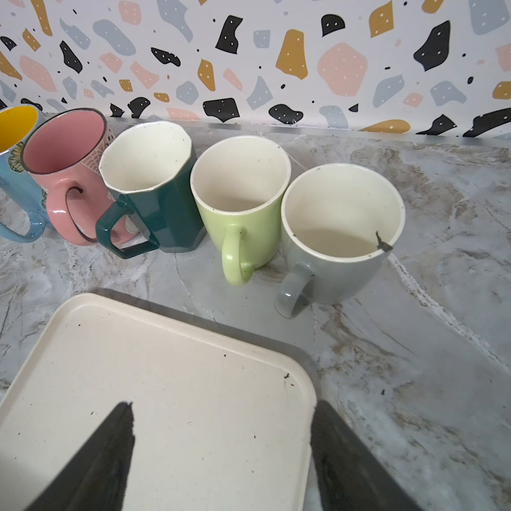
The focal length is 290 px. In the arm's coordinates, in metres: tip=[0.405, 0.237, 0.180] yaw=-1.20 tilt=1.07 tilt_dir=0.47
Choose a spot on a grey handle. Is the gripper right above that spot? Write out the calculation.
Grey handle: pixel (289, 304)
Going straight down, the gripper lands at: (257, 442)
Gap right in the picture ≈ 0.034 m
Gap up in the picture ≈ 0.071 m
Picture right, in the arm's axes = (cos(yaw), sin(yaw)) = (cos(-1.20), sin(-1.20)) = (0.362, -0.932)
Picture up, in the arm's axes = (-sin(yaw), cos(yaw)) = (0.932, 0.362)
Move = gap right × picture right + gap up × picture up = 0.034 × (0.362, -0.932) + 0.071 × (0.932, 0.362) = (0.078, -0.006) m
Target = tip + move = (0.405, 0.237) + (0.078, -0.006) = (0.483, 0.231) m
Distance to move = √(0.078² + (-0.006)²) = 0.078 m
Lined up (within 0.02 m)? 0.078 ≥ 0.02, so no
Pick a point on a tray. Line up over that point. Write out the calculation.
Tray: pixel (221, 398)
Going straight down, the gripper lands at: (257, 442)
Gap right in the picture ≈ -0.028 m
Gap up in the picture ≈ 0.030 m
Picture right, in the arm's axes = (cos(yaw), sin(yaw)) = (cos(-1.20), sin(-1.20)) = (0.362, -0.932)
Picture up, in the arm's axes = (-sin(yaw), cos(yaw)) = (0.932, 0.362)
Move = gap right × picture right + gap up × picture up = -0.028 × (0.362, -0.932) + 0.030 × (0.932, 0.362) = (0.018, 0.037) m
Target = tip + move = (0.405, 0.237) + (0.018, 0.037) = (0.423, 0.274) m
Distance to move = √(0.018² + 0.037²) = 0.041 m
Lined up to begin with (within 0.02 m)? 0.041 ≥ 0.02, so no
